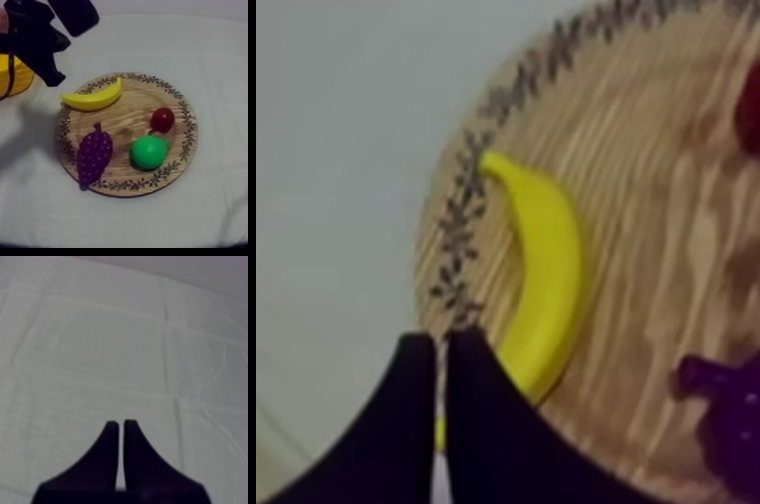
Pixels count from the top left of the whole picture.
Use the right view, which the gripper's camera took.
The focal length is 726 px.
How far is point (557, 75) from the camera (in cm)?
41.3
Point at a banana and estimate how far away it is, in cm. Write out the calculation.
Location: (544, 268)
Endpoints: (530, 169), (548, 392)
Span in the image = √((548 - 530)² + (392 - 169)²) = 224 px
Actual span ≈ 11.6 cm
Depth = focal length × actual span / span in the image = 726 × 11.6 / 224 = 37.6 cm
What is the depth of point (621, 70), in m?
0.405
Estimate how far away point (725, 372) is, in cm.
30.5
